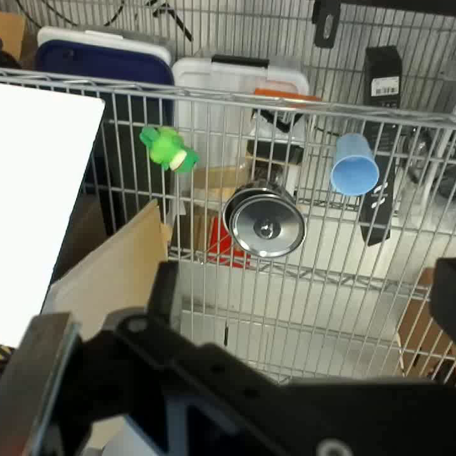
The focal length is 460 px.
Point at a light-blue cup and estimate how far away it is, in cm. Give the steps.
Pixel: (353, 152)
Opposite edges: (351, 196), (362, 135)
Size in the image = sqrt((362 - 351)**2 + (196 - 135)**2) = 62 px
Actual size ~ 7.1 cm
Depth = focal length * actual size / size in the image = 460 * 7.1 / 62 = 52.7 cm
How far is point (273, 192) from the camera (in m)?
0.583
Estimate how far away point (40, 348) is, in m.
0.102
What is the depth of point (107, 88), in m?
0.571
